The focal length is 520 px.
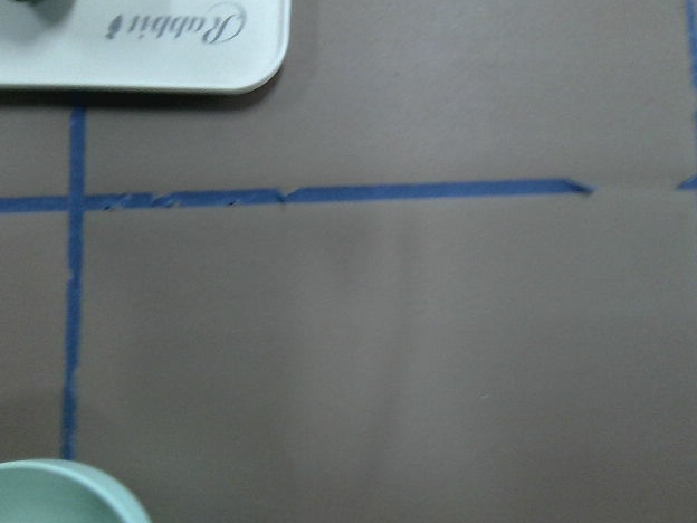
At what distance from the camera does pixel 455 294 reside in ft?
1.050

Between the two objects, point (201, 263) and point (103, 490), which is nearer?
point (103, 490)

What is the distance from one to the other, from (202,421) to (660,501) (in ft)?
0.922

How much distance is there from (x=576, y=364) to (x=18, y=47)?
0.407m

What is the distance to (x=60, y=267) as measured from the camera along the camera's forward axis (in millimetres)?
323

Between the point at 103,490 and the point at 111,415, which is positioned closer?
the point at 103,490

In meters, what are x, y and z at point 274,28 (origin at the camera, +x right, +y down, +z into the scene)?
(-0.048, -0.150, 0.333)

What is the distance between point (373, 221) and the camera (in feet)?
1.064

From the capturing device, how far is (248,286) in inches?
12.66

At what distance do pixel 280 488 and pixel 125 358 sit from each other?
0.124 meters

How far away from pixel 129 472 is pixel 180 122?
21.8 cm

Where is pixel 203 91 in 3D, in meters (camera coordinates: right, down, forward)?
(-0.091, -0.107, 0.326)

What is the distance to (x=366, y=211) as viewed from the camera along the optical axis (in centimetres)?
32.5

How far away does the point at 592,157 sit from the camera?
12.84 inches

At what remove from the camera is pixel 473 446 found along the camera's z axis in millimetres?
313

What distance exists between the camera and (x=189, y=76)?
330 mm

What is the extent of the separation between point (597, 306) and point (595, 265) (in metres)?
0.026

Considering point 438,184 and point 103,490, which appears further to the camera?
point 438,184

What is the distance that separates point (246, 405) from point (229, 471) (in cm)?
4.0

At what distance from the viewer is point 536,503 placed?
12.19 inches

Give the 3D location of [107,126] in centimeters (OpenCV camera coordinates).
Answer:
(-15.4, -8.6, 33.0)
